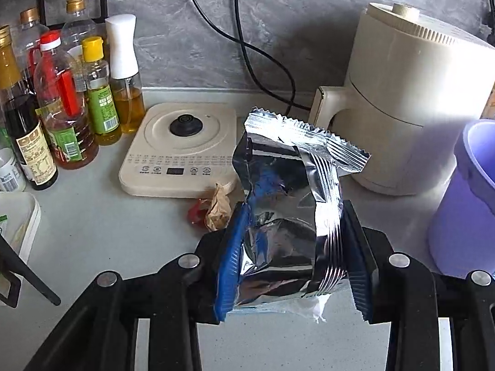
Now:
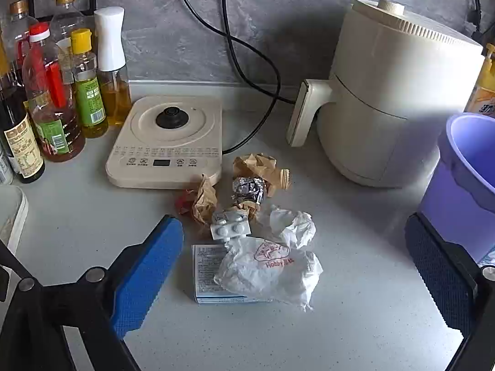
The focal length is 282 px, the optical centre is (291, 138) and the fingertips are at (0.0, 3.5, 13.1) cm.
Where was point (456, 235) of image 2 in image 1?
[472, 246]
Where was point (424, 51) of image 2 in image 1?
[439, 57]
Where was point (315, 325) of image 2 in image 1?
[328, 336]
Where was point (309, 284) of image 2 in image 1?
[323, 296]
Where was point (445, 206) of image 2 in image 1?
[462, 217]
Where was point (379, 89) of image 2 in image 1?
[394, 96]
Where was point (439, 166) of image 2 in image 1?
[456, 175]
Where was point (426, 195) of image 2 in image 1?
[442, 203]
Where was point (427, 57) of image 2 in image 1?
[443, 63]
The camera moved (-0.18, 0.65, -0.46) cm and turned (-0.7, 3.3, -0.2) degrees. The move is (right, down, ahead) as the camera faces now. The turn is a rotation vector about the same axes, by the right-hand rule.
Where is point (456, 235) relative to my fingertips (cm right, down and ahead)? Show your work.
Same point in image 1: (472, 246)
Lens distortion: too large to triangulate
Depth by eye ≈ 26.0 cm
Right of the camera ≈ 18.3 cm
Down from the camera ≈ 10.8 cm
From the fingertips = (right, down, depth) - fingertips = (18.3, 10.8, 26.0) - (0.0, 3.5, 13.1) = (18.3, 7.3, 12.9) cm
Between the fingers? no
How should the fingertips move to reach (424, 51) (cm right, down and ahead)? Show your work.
Same point in image 1: (439, 57)
Lens distortion: too large to triangulate
Depth by eye ≈ 29.6 cm
Right of the camera ≈ 15.7 cm
Down from the camera ≈ -10.2 cm
From the fingertips = (right, down, depth) - fingertips = (15.7, -10.2, 29.6) - (0.0, 3.5, 13.1) = (15.7, -13.7, 16.5) cm
Between the fingers? no
